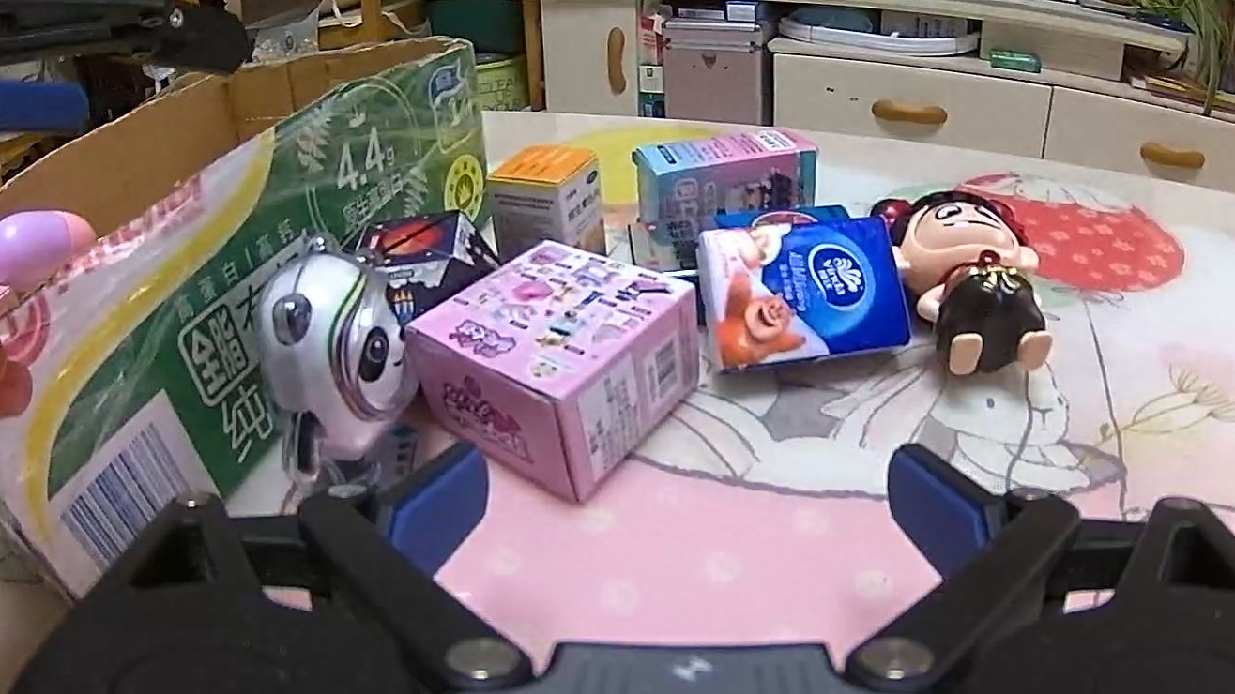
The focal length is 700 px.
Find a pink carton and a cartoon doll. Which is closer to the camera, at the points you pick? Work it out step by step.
Pink carton: pixel (564, 359), depth: about 18.9 cm
Cartoon doll: pixel (972, 270), depth: about 22.6 cm
Compare the depths: 18.9 < 22.6
Closer to the camera: pink carton
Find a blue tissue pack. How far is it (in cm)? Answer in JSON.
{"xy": [803, 294], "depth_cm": 23.6}
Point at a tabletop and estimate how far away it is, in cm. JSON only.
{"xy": [1165, 476], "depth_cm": 19.0}
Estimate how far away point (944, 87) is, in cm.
115.8
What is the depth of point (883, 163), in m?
0.41
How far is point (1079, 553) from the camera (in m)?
0.07
